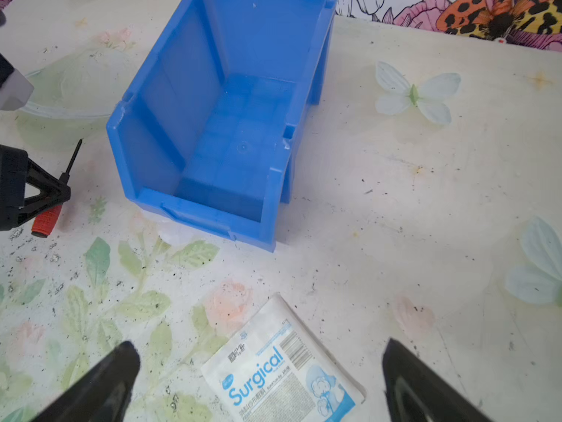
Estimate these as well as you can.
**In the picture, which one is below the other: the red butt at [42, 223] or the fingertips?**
the fingertips

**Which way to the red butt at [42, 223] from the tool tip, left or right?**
left

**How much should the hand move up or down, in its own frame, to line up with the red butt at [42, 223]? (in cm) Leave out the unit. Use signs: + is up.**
-4.9

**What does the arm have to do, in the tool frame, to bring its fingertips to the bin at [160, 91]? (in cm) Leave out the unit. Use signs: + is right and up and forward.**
(-9.4, 7.4, 20.5)

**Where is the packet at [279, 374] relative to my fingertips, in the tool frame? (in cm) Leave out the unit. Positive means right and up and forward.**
(2.0, -13.7, 7.7)

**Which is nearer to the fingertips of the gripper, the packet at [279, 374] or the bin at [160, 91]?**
packet

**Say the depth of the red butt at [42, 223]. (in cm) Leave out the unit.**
27.6

